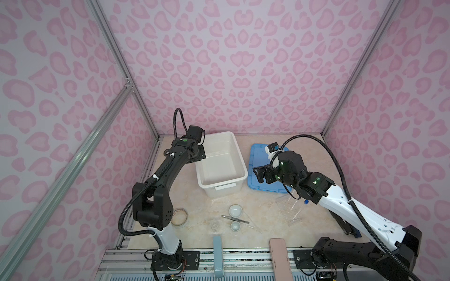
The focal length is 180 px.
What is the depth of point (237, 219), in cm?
86.2
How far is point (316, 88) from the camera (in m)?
1.000
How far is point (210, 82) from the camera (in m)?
0.980
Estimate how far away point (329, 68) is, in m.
0.918
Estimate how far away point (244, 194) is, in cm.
94.5
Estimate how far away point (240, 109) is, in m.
1.109
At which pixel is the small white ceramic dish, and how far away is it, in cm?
(235, 226), 83.2 cm
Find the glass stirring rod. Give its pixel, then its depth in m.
(246, 214), 0.880 m
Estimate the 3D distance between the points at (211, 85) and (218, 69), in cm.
9.7
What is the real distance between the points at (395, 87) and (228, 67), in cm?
75.1
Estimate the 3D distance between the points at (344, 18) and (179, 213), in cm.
117.1
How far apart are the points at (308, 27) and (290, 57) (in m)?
0.137
